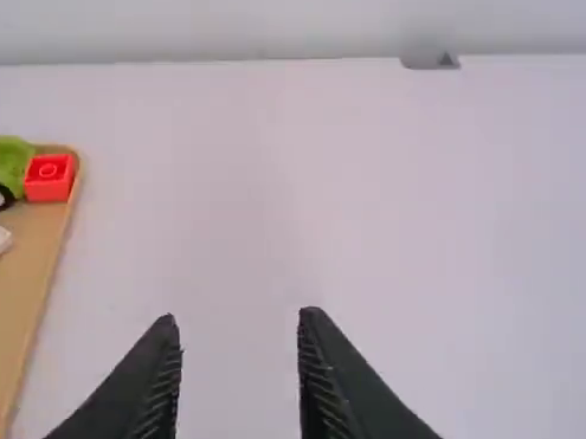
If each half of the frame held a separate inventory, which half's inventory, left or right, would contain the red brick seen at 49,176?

left

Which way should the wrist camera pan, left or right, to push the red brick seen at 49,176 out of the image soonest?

right

